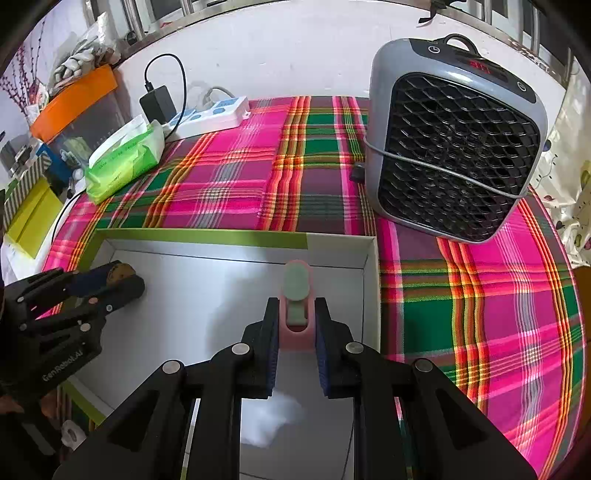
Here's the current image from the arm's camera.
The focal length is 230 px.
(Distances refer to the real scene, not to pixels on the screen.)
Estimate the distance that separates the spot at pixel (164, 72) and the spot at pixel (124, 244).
My estimate is 425 millimeters.

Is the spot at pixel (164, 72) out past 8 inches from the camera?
yes

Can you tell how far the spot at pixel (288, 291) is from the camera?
The camera is 116 millimeters from the spot at pixel (288, 291).

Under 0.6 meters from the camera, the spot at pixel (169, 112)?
yes

